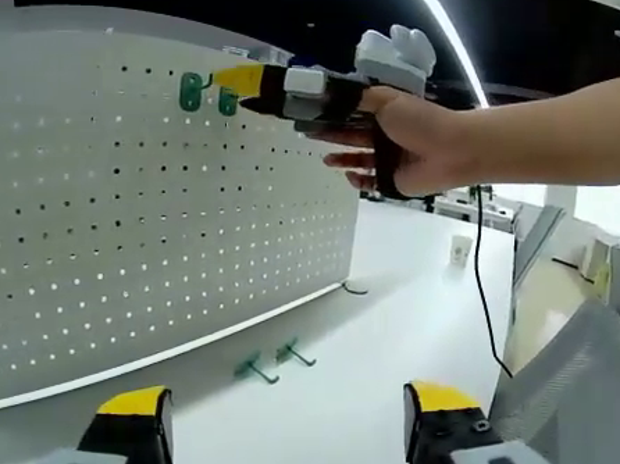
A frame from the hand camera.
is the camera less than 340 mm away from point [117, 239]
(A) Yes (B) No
(A) Yes
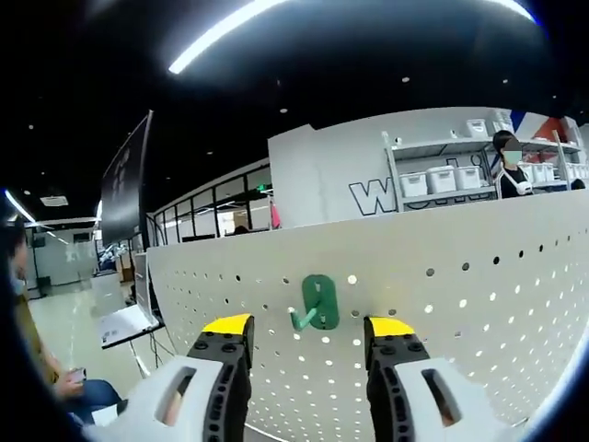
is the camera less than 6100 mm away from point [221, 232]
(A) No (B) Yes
(B) Yes
